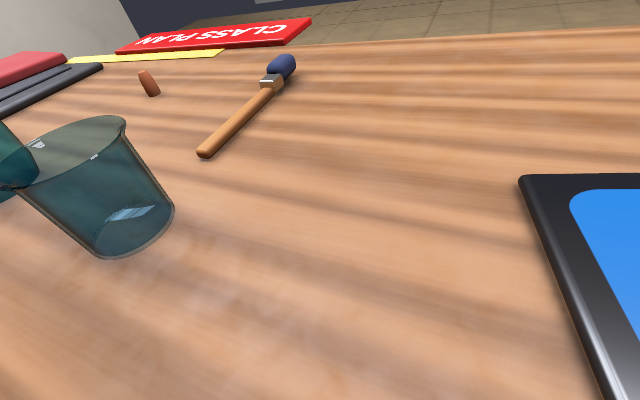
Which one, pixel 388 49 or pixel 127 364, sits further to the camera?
pixel 388 49

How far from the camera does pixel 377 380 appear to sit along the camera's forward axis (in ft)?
0.47

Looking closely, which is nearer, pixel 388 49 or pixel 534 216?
pixel 534 216

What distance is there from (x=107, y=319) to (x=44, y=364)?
1.50 inches

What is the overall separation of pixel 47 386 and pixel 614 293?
0.999 feet

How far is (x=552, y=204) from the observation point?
18.4 centimetres

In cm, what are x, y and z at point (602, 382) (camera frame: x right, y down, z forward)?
(11.6, 7.5, 12.2)

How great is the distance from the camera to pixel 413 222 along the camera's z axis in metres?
0.21

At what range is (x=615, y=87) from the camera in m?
0.28

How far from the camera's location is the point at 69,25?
8.936 ft

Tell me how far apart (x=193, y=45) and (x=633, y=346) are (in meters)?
0.76

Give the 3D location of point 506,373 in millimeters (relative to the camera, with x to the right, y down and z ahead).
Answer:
(85, 79, 136)

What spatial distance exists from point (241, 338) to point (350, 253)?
0.08 m

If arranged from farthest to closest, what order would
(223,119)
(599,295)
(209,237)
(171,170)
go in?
(223,119) > (171,170) > (209,237) > (599,295)

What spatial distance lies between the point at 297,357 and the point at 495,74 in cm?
35.7

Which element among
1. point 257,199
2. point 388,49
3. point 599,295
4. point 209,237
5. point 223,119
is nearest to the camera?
point 599,295

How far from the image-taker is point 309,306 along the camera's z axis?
6.95 inches

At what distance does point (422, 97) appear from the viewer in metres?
0.33

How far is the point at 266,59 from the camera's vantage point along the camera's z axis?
0.52 m

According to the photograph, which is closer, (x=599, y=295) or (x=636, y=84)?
(x=599, y=295)

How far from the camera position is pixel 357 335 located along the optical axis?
0.524 ft

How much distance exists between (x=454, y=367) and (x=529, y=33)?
1.490ft

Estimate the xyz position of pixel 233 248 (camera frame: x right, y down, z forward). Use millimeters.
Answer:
(-64, 36, 220)
